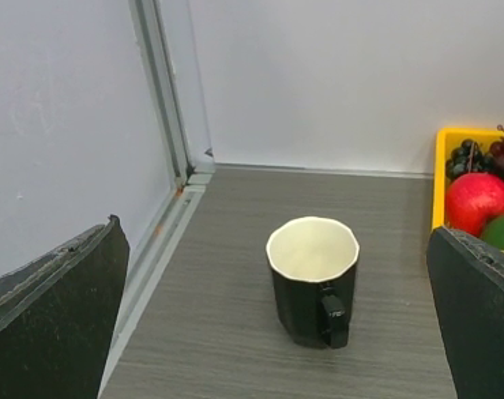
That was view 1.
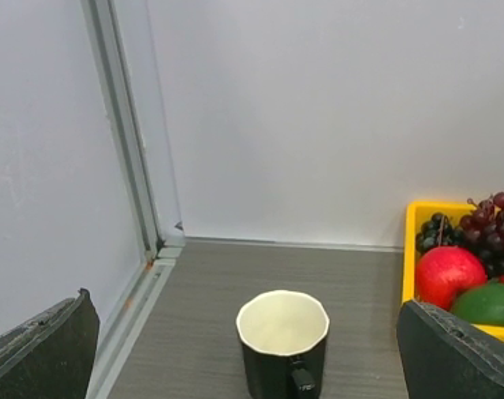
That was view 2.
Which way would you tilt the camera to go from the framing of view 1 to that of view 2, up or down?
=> up
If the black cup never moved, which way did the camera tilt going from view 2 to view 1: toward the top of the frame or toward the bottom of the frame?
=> toward the bottom of the frame
